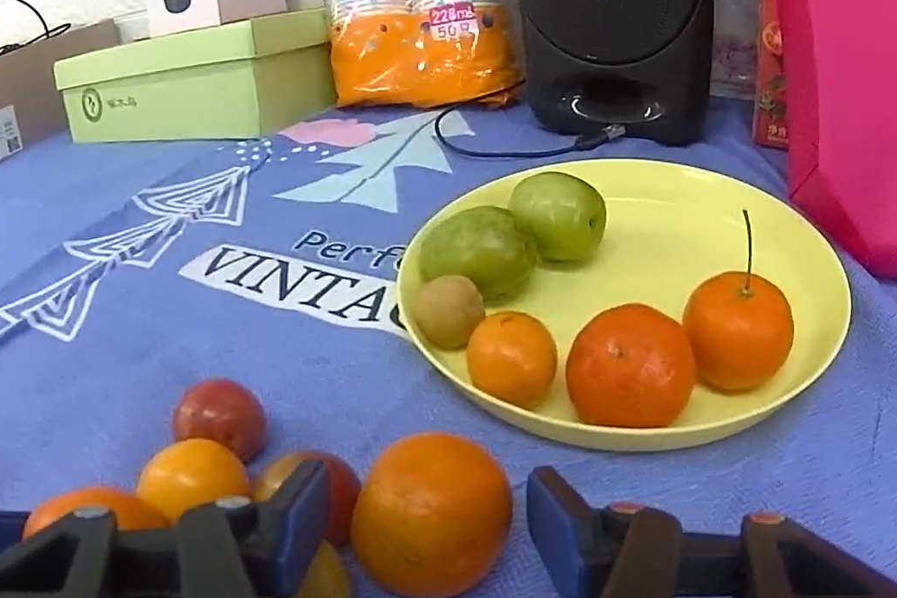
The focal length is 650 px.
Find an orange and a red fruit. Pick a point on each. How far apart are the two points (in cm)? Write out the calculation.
Orange: pixel (435, 510), depth: about 14.4 cm
Red fruit: pixel (223, 413), depth: about 20.1 cm
Difference across the image: about 6.9 cm
Depth difference = 20.1 - 14.4 = 5.7 cm
Straight-line distance = sqrt(difference across the image^2 + depth difference^2) = sqrt(6.9^2 + 5.7^2) = 8.9 cm
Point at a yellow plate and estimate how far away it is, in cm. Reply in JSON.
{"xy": [675, 228], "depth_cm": 29.0}
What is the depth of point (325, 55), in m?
0.506
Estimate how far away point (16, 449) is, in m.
0.218
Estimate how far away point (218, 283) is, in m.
0.307
